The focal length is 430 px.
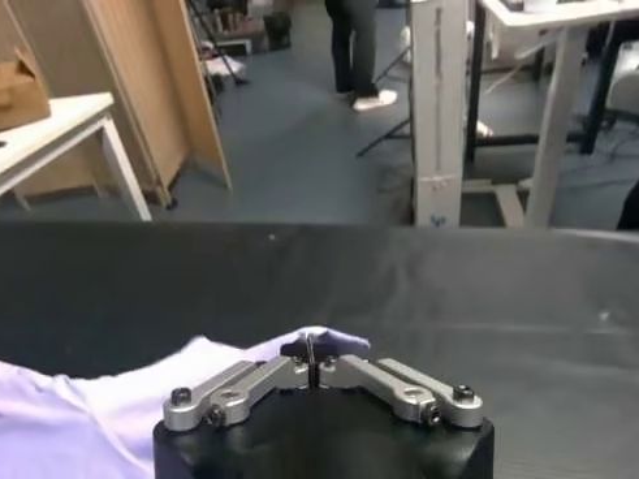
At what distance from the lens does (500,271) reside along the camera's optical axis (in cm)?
40.6

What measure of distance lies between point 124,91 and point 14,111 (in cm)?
97.5

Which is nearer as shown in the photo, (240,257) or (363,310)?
(363,310)

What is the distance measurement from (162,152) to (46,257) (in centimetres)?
177.0

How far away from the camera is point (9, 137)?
3.250 ft

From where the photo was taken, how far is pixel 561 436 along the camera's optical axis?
274 millimetres

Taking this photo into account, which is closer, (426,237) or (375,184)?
(426,237)

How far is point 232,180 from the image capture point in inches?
92.66

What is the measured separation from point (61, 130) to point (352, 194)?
4.312 feet

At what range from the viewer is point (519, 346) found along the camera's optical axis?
333 mm

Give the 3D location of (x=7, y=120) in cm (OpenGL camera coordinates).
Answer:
(-77.3, 29.5, -100.3)

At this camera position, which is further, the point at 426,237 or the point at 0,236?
the point at 0,236

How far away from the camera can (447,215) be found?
4.231 ft

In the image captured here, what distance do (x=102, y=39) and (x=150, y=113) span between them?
0.40 metres

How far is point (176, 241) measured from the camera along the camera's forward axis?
1.736 feet

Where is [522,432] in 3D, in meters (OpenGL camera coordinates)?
(0.129, -0.123, -0.278)

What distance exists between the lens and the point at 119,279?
479 millimetres

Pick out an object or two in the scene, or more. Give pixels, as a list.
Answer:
- shirt [25,405]
